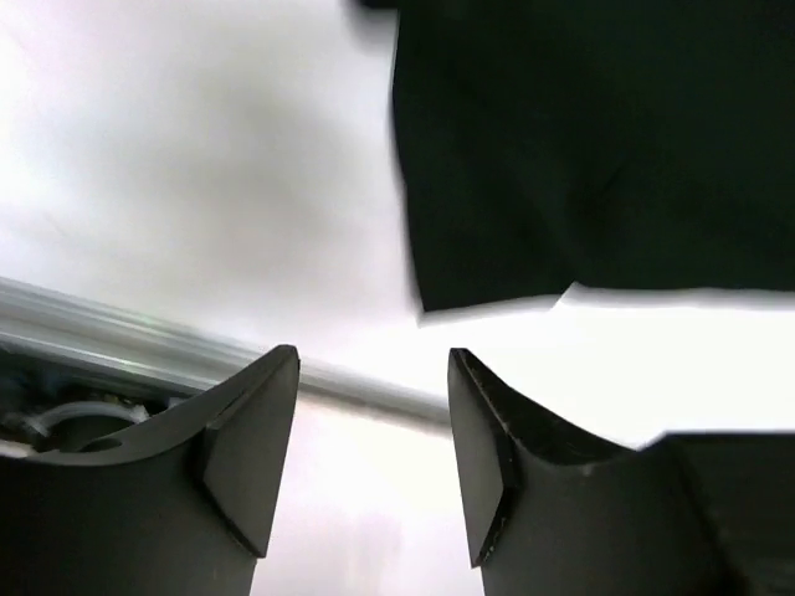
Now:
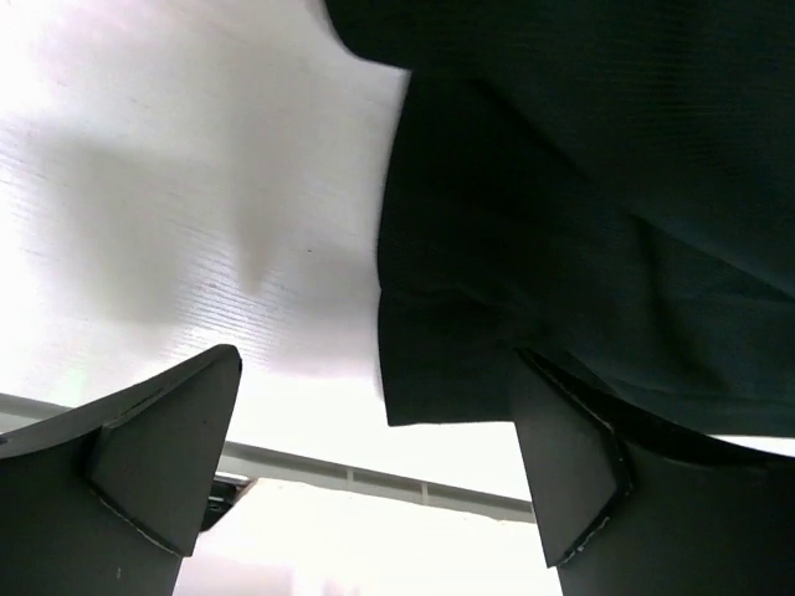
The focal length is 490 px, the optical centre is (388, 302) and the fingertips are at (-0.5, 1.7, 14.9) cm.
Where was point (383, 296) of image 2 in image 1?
[409, 191]
